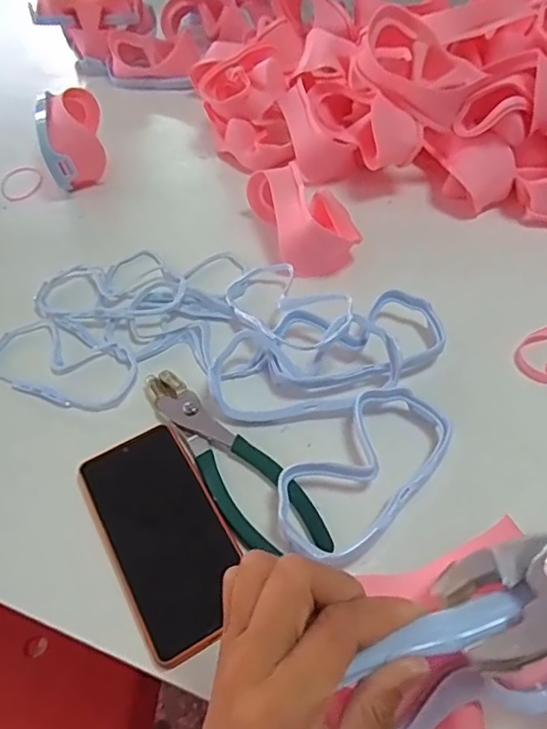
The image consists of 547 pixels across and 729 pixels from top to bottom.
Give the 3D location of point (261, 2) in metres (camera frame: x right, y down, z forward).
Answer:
(-0.017, -0.550, 0.869)

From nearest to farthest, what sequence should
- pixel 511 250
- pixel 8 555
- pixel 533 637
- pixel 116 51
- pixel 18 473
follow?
pixel 533 637
pixel 8 555
pixel 18 473
pixel 511 250
pixel 116 51

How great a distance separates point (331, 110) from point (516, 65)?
20.4 centimetres

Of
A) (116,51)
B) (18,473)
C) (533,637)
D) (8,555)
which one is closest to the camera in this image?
(533,637)

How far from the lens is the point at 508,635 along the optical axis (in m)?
0.212

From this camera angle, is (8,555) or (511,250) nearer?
(8,555)

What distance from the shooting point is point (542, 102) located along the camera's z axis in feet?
1.850

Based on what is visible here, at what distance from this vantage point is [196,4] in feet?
2.918

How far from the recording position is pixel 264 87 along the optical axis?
2.223 feet

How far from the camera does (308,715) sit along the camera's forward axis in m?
0.197

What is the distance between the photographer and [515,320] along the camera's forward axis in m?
0.525

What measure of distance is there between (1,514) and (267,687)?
0.312 m

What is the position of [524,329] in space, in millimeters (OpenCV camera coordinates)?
(228, -31, 521)

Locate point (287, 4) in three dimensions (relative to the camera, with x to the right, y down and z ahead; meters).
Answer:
(0.020, -0.517, 0.820)

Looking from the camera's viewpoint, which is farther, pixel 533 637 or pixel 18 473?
pixel 18 473

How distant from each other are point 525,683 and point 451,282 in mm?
360

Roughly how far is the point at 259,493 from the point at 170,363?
0.489 ft

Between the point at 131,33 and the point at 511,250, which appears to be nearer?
the point at 511,250

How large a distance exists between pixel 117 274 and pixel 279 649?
456 millimetres

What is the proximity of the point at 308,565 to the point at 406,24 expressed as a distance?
0.597 metres

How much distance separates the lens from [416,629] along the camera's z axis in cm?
22.8

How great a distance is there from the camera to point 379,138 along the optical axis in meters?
0.583

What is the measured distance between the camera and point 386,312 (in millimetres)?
531
